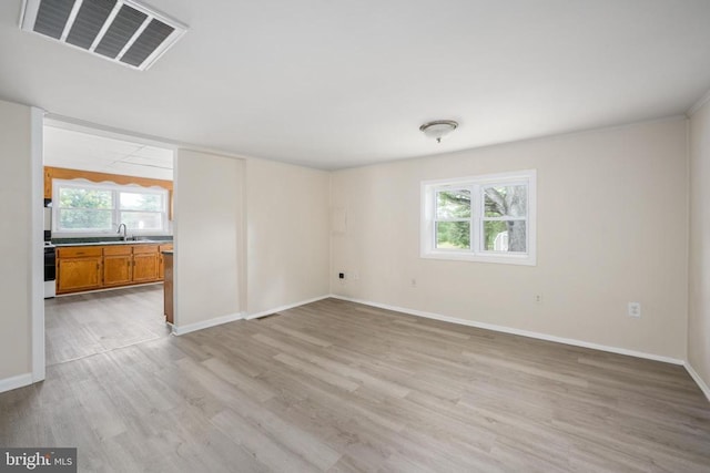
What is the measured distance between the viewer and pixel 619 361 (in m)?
2.94

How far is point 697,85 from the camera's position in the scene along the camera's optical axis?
2225 millimetres

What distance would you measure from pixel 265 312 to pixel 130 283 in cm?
395

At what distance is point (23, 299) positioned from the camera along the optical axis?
8.42 ft

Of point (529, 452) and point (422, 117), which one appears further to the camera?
point (422, 117)

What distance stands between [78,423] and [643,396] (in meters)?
4.19

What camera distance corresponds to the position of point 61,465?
1.70 meters

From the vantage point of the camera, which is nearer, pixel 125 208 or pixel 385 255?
pixel 385 255

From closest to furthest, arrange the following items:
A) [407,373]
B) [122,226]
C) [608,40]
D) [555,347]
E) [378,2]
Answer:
[378,2] → [608,40] → [407,373] → [555,347] → [122,226]

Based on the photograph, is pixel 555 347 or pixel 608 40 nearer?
pixel 608 40

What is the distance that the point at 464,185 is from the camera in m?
4.17

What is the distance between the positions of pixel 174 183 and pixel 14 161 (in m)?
1.40

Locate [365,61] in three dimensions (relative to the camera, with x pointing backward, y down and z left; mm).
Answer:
(-1891, -1116, -67)

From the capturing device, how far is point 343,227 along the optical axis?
17.9 ft

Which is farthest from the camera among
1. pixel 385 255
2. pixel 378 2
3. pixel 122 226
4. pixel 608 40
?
pixel 122 226

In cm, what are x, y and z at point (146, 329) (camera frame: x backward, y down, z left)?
(-390, 122, 273)

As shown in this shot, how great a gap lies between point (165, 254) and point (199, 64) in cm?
303

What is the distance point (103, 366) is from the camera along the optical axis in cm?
287

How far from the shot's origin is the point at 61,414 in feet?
6.97

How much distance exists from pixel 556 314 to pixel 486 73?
2.85 meters

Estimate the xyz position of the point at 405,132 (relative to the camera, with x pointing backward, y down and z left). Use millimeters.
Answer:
(-3307, -1161, -562)

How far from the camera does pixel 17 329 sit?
2.53 meters

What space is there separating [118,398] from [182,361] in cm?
66
